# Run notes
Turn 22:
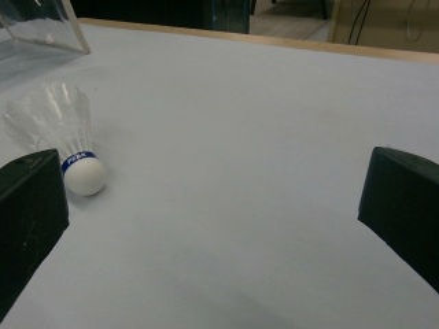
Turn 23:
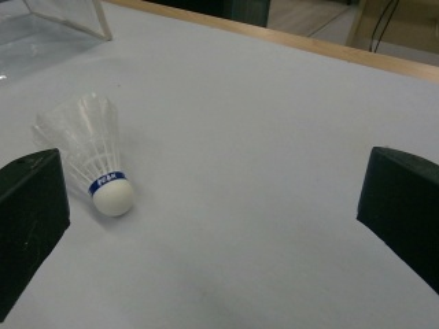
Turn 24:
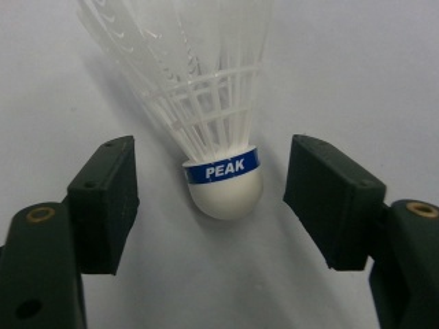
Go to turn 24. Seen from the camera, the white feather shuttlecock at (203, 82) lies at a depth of 8.4 cm.
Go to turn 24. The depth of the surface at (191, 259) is 11.4 cm.
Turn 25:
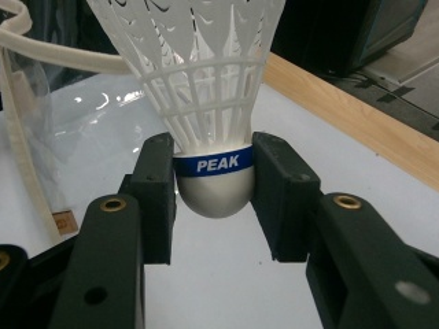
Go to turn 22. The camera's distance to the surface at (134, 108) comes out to 28.6 cm.
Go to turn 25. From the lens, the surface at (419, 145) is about 42.0 cm away.
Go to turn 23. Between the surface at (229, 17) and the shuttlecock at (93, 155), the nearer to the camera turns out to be the shuttlecock at (93, 155).
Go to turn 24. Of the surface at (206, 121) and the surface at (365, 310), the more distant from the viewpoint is the surface at (365, 310).
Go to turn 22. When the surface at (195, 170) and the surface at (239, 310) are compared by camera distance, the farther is the surface at (195, 170).
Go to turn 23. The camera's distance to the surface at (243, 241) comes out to 18.4 cm.
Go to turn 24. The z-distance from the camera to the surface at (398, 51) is 13.0 cm.
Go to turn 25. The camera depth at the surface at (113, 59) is 14.8 cm.
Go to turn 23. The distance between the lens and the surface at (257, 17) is 203.5 cm.
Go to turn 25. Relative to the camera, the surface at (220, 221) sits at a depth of 32.0 cm.
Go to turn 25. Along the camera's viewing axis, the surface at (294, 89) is 50.6 cm out.
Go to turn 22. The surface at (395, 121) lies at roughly 25.1 cm from the camera.
